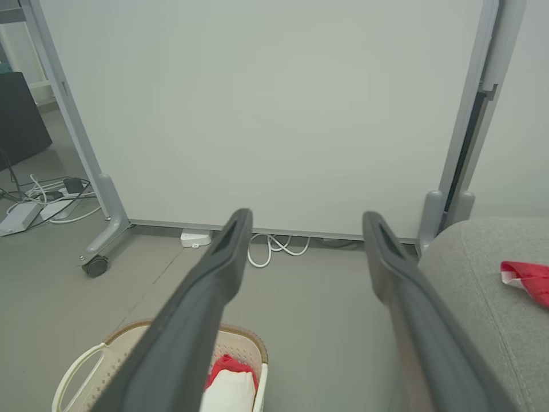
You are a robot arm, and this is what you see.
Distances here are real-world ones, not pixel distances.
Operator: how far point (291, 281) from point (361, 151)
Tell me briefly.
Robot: Close to 16.0in.
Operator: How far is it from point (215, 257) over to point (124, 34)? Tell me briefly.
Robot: ~30.2in
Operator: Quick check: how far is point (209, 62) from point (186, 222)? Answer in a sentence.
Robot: My estimate is 19.4in.
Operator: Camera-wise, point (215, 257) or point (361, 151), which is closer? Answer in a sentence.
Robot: That's point (215, 257).
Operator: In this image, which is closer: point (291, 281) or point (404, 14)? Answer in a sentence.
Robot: I'd say point (404, 14).
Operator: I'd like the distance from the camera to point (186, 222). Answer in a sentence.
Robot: I'd say 36.7in.
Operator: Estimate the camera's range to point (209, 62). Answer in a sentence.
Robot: It's about 25.4in away.
